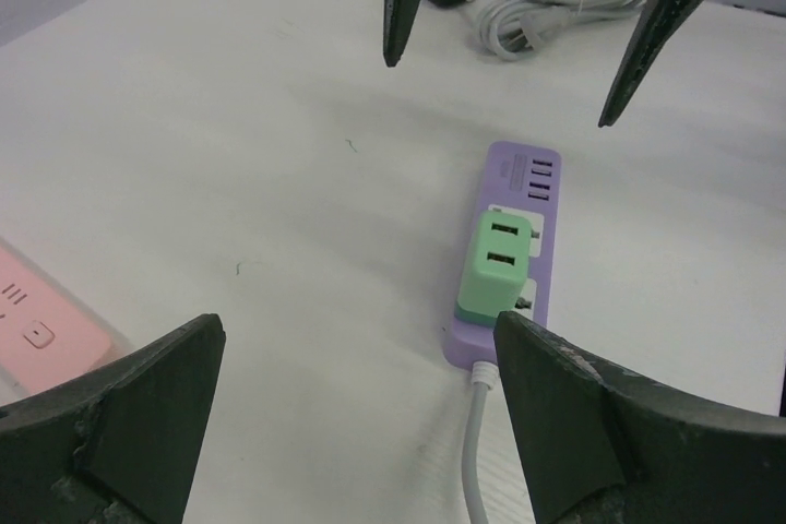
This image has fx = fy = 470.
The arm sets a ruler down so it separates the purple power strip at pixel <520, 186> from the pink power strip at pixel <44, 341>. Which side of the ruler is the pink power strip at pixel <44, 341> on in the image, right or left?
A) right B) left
B

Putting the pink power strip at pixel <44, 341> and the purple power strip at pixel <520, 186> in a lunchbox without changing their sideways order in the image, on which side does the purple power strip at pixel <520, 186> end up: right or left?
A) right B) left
A

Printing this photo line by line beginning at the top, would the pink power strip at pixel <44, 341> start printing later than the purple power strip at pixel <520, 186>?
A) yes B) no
A

